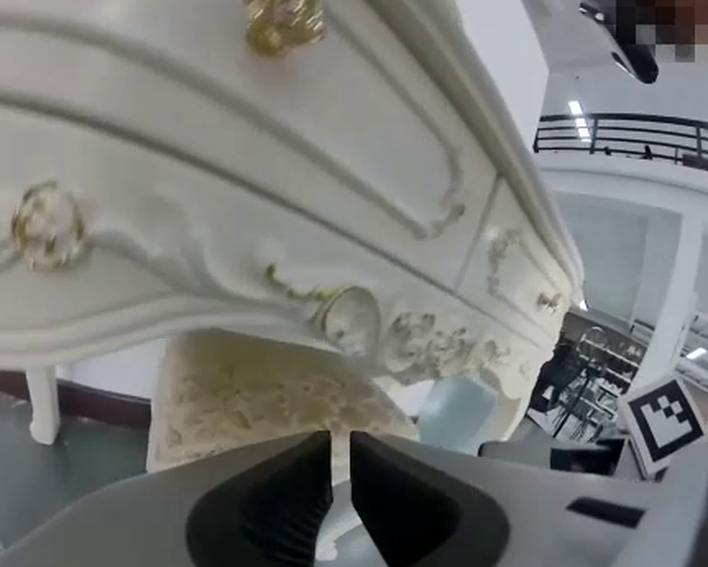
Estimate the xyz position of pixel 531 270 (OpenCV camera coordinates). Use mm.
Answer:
(224, -21, 281)

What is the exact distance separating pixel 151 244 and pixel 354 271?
99 millimetres

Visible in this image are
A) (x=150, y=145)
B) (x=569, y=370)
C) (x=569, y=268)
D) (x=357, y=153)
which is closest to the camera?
(x=150, y=145)

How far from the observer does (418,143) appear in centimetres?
14.4

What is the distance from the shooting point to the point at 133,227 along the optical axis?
0.070m

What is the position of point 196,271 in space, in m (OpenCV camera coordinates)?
(-0.062, -0.006, 0.088)

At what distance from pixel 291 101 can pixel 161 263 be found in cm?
8.6

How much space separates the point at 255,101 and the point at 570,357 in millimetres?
3550

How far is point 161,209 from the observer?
74mm

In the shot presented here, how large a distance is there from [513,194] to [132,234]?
0.290 metres

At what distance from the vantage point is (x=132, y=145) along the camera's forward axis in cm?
6.5

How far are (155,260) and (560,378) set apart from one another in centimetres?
366.3

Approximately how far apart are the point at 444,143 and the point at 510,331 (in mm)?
249

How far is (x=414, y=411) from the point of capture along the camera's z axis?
1.064 meters

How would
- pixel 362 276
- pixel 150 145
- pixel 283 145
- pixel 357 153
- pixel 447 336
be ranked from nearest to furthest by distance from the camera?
pixel 150 145
pixel 283 145
pixel 357 153
pixel 362 276
pixel 447 336

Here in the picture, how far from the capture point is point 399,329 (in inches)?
7.00

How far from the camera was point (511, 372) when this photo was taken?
0.331 meters

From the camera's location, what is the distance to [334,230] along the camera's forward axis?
125 millimetres

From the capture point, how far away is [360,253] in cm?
14.1

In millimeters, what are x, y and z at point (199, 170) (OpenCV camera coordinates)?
(-57, -44, 82)

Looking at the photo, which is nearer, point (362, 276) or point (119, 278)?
point (119, 278)

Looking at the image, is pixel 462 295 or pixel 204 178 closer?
pixel 204 178

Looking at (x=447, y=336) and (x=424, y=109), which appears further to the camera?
(x=447, y=336)
